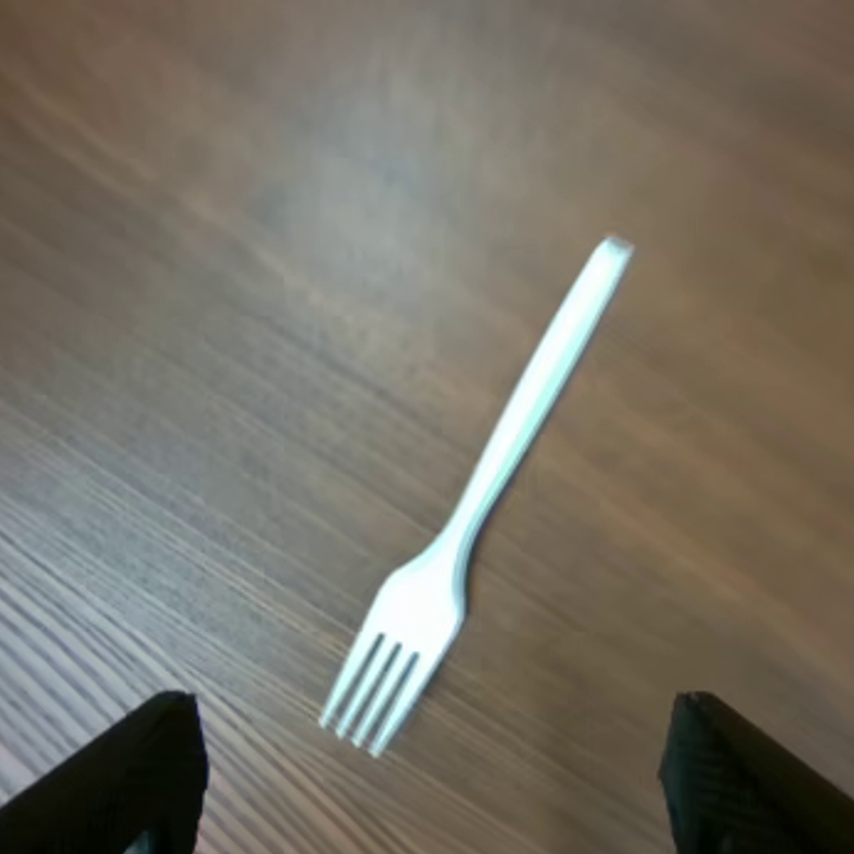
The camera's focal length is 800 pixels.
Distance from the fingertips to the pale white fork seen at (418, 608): 15.9 centimetres.
